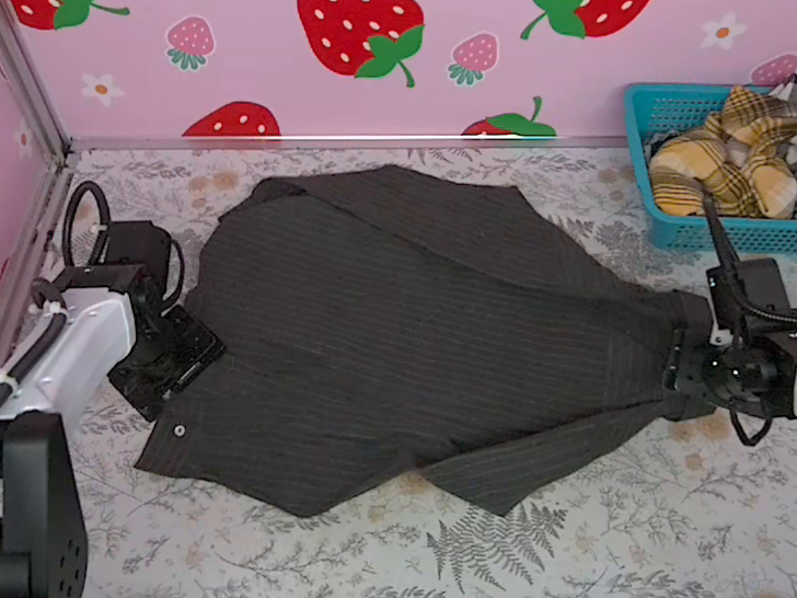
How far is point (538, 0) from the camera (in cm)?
108.7
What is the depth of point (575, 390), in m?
0.969
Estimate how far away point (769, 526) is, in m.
0.868
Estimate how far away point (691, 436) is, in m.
0.933
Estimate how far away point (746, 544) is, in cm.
85.6
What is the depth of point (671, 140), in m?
1.106
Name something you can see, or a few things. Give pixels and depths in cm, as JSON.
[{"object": "yellow plaid shirt", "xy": [735, 161], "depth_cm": 108.1}]
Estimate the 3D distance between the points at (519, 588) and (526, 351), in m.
0.277
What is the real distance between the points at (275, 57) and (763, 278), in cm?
73.1
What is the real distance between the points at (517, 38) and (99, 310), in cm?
73.6
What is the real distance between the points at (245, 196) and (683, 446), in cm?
67.1
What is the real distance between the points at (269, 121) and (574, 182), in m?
0.474
